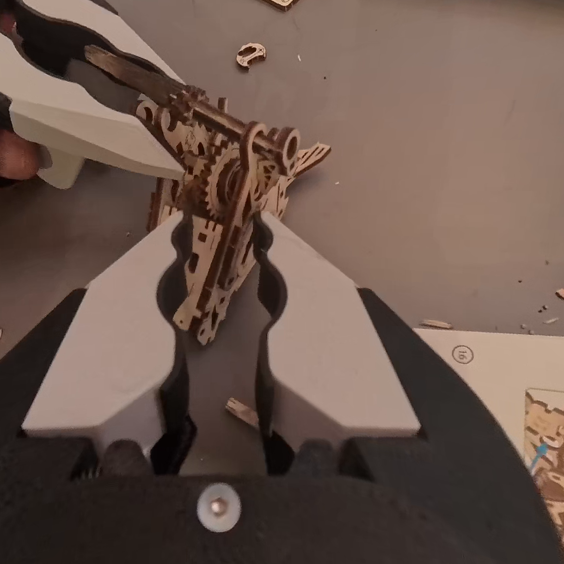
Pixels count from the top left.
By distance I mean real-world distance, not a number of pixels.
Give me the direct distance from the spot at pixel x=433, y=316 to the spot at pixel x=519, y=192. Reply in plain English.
About 70 mm.
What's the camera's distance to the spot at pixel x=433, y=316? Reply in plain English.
It's 173 mm away.
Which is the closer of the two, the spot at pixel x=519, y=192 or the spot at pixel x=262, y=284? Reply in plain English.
The spot at pixel x=262, y=284 is closer.
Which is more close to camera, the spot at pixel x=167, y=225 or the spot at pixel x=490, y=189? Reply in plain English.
The spot at pixel x=167, y=225 is in front.
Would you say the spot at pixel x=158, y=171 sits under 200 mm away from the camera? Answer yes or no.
Yes
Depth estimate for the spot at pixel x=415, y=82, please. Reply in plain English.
Maybe 203 mm.
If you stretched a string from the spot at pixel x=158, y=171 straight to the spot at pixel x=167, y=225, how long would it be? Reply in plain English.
I'd say 39 mm.
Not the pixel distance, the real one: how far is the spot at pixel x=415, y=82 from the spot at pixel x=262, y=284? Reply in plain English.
It comes to 160 mm.
